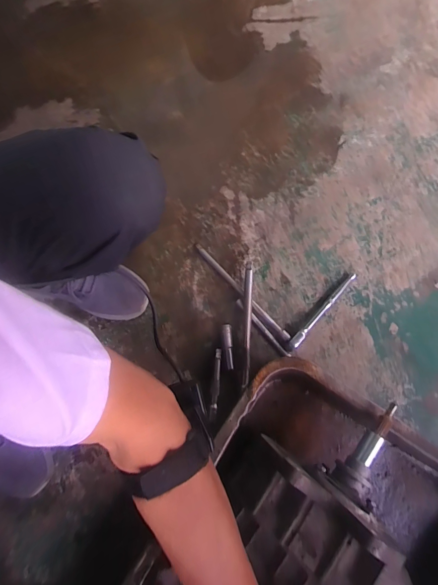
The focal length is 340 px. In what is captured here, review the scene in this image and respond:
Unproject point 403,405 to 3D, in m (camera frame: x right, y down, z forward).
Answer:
(0.315, 0.192, 0.585)

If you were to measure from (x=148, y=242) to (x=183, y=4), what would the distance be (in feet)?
2.091

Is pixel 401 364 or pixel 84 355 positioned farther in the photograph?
pixel 401 364

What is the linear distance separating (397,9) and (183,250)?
0.799 m

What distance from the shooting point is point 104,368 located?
0.708 feet

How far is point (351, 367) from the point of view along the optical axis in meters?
0.616

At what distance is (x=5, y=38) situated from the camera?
2.729 ft

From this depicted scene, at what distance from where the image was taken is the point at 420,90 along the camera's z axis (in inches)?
30.23

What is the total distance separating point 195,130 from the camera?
761mm

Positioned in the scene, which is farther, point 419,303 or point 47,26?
point 47,26

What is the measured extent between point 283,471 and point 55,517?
406mm

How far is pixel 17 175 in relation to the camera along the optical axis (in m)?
0.357

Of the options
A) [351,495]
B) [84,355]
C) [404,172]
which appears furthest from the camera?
[404,172]

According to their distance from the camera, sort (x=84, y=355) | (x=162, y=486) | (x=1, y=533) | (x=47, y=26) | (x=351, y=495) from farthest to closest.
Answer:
(x=47, y=26) → (x=1, y=533) → (x=351, y=495) → (x=162, y=486) → (x=84, y=355)

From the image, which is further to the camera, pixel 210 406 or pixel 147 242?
pixel 147 242

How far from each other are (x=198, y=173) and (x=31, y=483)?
64.1cm

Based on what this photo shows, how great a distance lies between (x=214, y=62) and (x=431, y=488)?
37.48 inches

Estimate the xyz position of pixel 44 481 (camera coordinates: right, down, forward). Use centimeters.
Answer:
(-28.6, 31.0, 56.3)

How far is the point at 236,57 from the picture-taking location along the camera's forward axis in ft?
2.677

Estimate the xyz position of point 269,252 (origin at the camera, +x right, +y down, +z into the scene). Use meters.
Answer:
(0.101, -0.079, 0.680)

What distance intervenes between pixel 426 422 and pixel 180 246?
0.539 meters

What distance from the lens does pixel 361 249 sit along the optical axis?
672mm

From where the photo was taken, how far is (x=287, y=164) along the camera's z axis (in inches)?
28.73
